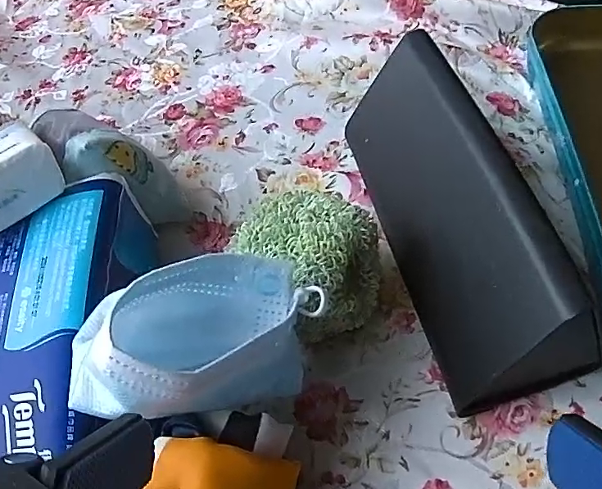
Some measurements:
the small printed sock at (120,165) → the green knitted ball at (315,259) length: 107 mm
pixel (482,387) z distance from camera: 202 mm
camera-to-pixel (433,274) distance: 233 mm
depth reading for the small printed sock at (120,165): 265 mm
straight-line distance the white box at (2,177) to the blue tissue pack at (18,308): 56 mm
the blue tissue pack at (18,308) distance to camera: 225 mm
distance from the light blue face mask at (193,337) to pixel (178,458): 40 mm
